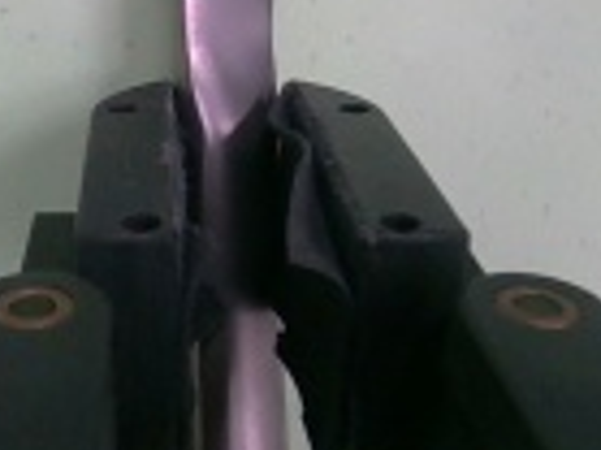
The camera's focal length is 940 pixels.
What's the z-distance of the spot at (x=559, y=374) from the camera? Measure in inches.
approximately 2.7 inches
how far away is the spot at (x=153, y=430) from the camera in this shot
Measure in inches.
approximately 3.0 inches
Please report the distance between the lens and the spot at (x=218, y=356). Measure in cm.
approximately 9.7 centimetres
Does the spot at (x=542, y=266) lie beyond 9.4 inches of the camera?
nope
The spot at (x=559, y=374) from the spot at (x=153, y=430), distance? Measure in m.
approximately 0.031 metres
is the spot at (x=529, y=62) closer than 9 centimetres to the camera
nope
